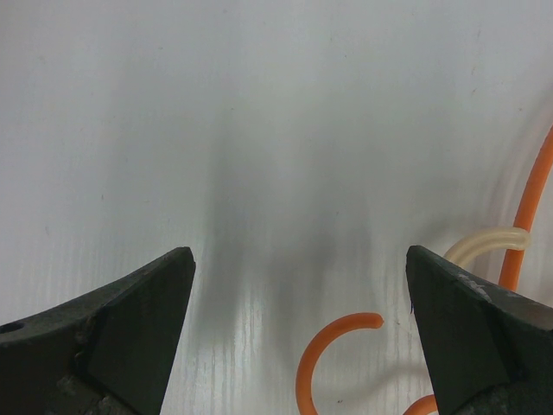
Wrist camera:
the orange hook at (320, 341) camera distance: 171 mm
distance camera to the peach hook at (484, 245): 162 mm
distance from camera to the surface at (201, 132): 196 mm
